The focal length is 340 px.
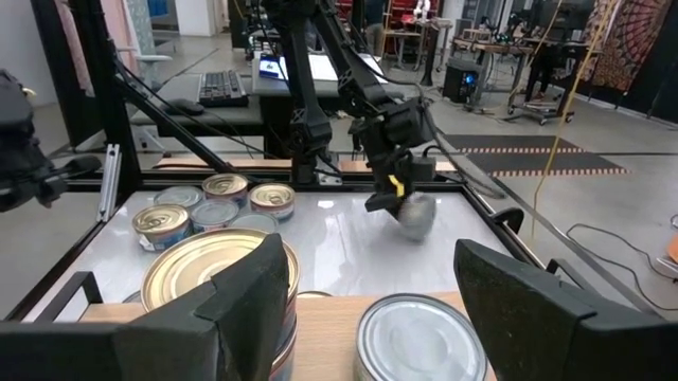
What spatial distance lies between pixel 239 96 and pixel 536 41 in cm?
468.1

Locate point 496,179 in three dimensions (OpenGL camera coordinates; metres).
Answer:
(1.352, 0.125, -3.012)

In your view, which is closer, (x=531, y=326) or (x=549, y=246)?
(x=531, y=326)

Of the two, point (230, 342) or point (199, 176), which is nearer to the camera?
point (230, 342)

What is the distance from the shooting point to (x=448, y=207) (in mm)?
758

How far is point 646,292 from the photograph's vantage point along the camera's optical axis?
1.874 meters

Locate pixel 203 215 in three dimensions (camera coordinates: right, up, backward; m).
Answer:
(-0.248, -0.039, -0.612)

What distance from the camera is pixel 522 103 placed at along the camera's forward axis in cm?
512.8

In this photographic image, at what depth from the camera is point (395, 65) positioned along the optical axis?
6114 millimetres

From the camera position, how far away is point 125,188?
0.706 m

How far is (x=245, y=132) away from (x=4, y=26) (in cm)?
373.8

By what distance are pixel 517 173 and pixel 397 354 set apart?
3.359 metres

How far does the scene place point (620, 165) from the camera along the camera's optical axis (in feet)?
11.455

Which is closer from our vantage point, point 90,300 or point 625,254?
point 90,300

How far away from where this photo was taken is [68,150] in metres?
2.833

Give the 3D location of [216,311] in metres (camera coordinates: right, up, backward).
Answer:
(-0.023, -0.022, -0.063)

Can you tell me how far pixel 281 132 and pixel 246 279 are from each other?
1027mm

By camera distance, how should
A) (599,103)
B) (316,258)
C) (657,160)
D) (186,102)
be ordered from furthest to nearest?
1. (599,103)
2. (657,160)
3. (186,102)
4. (316,258)

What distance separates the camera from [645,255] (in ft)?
7.112

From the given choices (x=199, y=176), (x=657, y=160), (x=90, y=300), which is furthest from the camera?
(x=657, y=160)

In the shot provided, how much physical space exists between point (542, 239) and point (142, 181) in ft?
7.724

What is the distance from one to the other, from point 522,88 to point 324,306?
6104 mm

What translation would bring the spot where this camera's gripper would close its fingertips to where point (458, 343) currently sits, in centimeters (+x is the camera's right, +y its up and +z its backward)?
(5.8, -7.1, -9.5)

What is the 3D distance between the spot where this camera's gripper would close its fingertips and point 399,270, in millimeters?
482

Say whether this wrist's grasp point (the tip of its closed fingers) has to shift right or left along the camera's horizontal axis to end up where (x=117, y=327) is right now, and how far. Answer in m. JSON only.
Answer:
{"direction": "left", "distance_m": 0.036}

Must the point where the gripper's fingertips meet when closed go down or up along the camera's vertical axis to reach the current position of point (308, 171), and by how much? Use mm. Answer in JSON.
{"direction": "up", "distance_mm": 67}

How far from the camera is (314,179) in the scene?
2.576 feet
